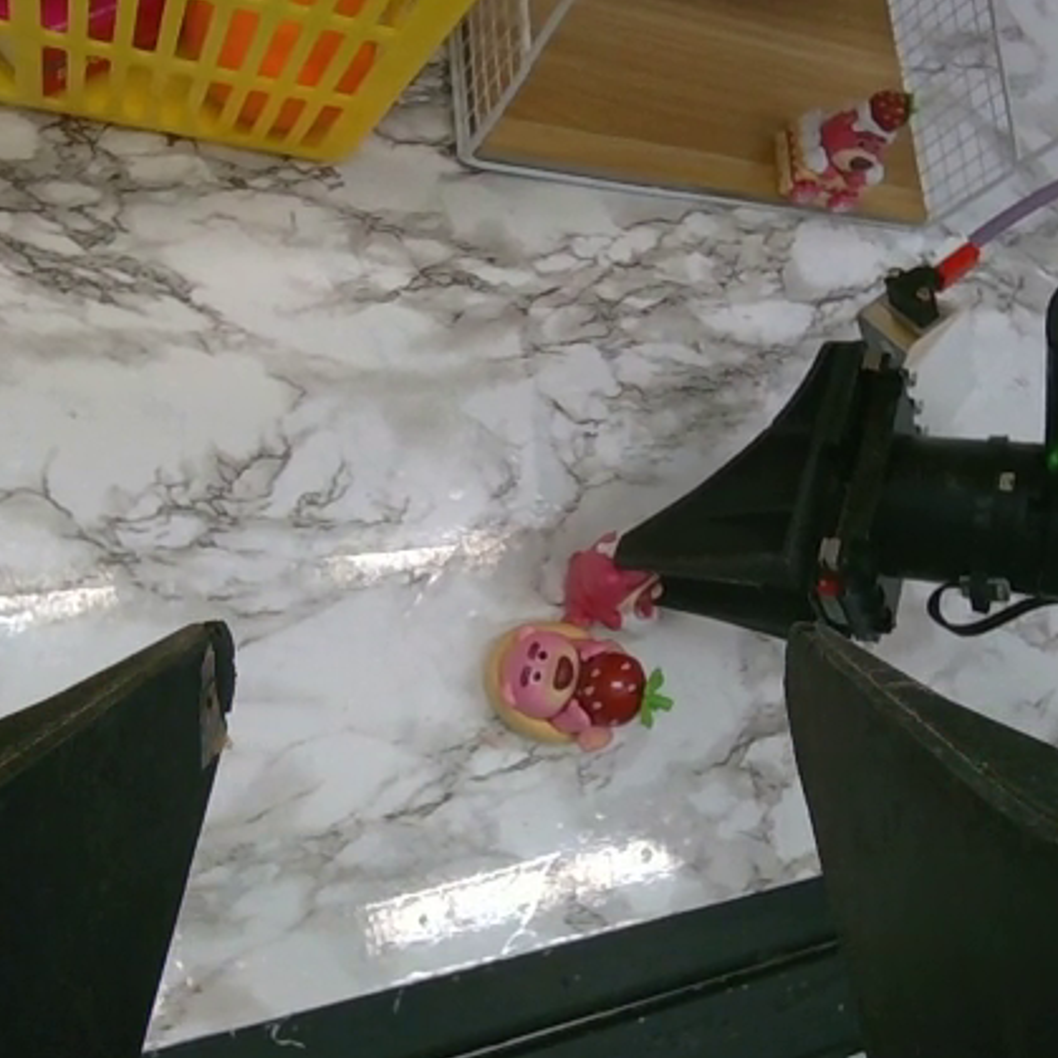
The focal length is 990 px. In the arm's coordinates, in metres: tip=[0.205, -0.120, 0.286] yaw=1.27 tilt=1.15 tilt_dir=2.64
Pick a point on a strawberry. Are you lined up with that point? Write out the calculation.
Strawberry: at (571, 680)
Spot straight below the gripper: (247, 717)
Offset right in the image ≈ 0.125 m
Offset up in the image ≈ 0.017 m
Image right, in the arm's axes = (cos(yaw), sin(yaw)) = (cos(1.27), sin(1.27)) = (0.296, 0.955)
Image up, in the arm's axes = (-sin(yaw), cos(yaw)) = (-0.955, 0.296)
Move = offset right × image right + offset up × image up = 0.125 × (0.296, 0.955) + 0.017 × (-0.955, 0.296) = (0.021, 0.124) m
Goal = tip + move = (0.205, -0.120) + (0.021, 0.124) = (0.226, 0.004) m
Distance to move = √(0.021² + 0.124²) = 0.126 m
Lined up (within 0.02 m)? 0.126 ≥ 0.02, so no
